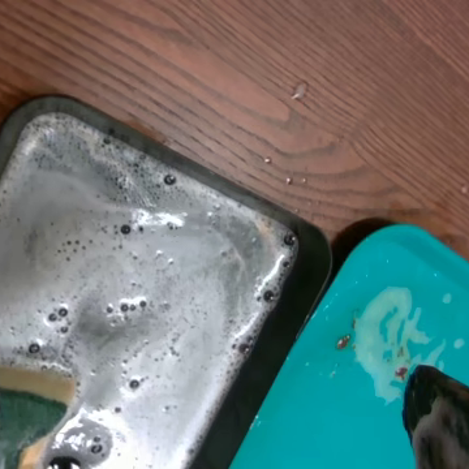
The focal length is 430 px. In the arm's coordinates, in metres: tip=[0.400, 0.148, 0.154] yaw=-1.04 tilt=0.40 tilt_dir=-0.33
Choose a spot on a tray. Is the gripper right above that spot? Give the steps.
Tray: at (130, 280)
Going straight down, the gripper lands at: (117, 243)
Gap right in the image ≈ 0.007 m
Gap up in the image ≈ -0.023 m
Image right, in the arm's axes = (cos(yaw), sin(yaw)) = (cos(-1.04), sin(-1.04)) = (0.506, -0.862)
Image up, in the arm's axes = (-sin(yaw), cos(yaw)) = (0.862, 0.506)
Move = gap right × image right + gap up × image up = 0.007 × (0.506, -0.862) + (-0.023) × (0.862, 0.506) = (-0.016, -0.018) m
Goal = tip + move = (0.400, 0.148) + (-0.016, -0.018) = (0.384, 0.130) m
Distance to move = √((-0.016)² + (-0.018)²) = 0.024 m
Lined up (within 0.02 m)? 0.024 ≥ 0.02, so no
